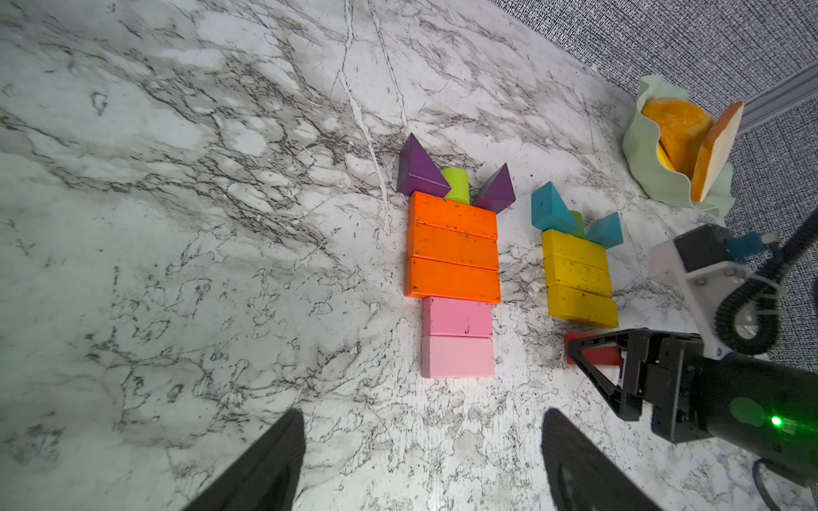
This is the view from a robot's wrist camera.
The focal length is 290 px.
Looking from the gripper camera, is the purple triangle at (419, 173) or the green stub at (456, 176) the one farther from the fingertips?
=> The green stub.
In this view, is the red block at (600, 355) located to the right of the fingertips? Answer yes or no.
=> Yes.
Relative to where the green stub is in the frame, is the red block at (600, 355) up or down?
=> Down.
